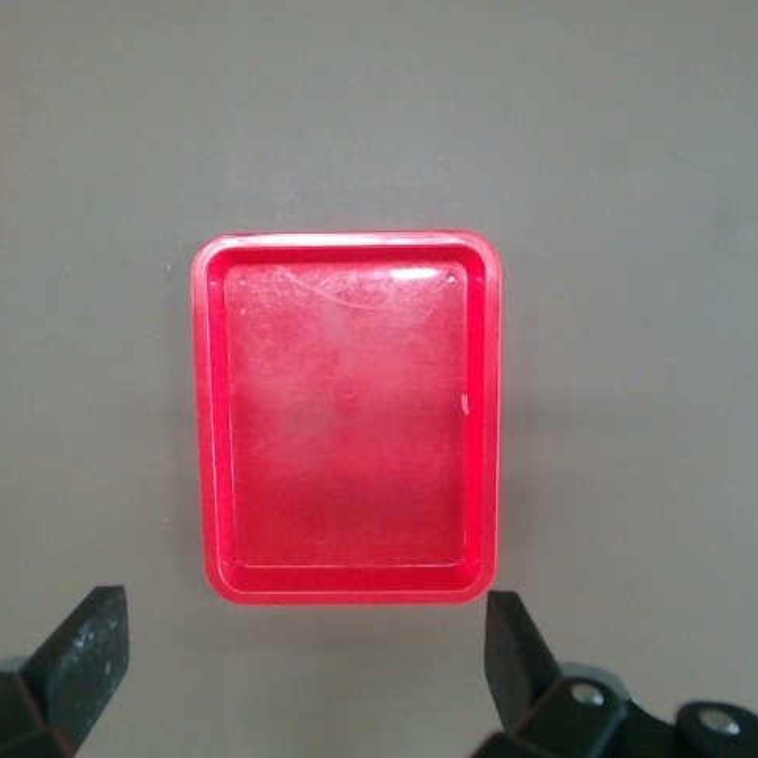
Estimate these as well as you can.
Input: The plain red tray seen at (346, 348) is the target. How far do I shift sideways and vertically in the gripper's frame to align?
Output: right: 0.9cm and up: 4.4cm
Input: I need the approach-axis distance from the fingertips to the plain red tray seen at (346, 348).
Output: approx. 40.3cm
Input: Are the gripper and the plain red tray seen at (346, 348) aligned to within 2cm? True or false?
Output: false
